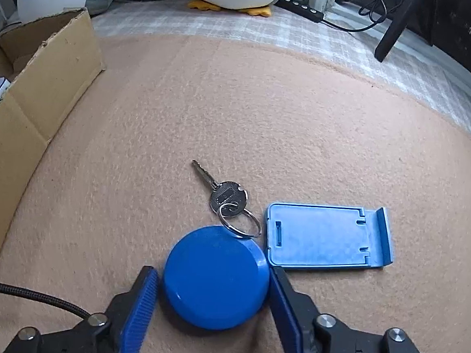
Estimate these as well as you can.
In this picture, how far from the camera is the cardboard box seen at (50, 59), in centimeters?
Depth: 12.2 centimeters.
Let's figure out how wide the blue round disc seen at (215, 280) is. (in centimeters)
Around 4.8 centimeters across.
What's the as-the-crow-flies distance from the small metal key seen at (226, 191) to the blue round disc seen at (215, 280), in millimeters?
It's about 52 millimeters.
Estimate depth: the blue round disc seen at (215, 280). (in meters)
It's about 0.109 meters away.
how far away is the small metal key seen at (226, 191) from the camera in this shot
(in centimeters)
That's 14.0 centimeters.
